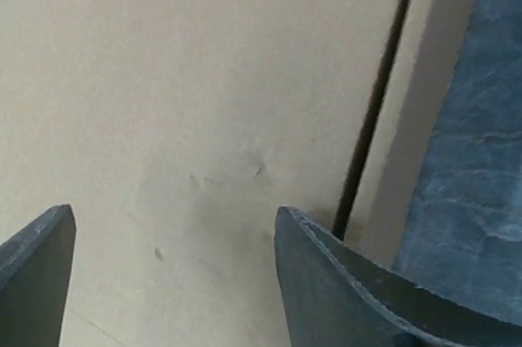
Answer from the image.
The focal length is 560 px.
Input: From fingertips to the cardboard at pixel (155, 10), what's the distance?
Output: 0.074 m
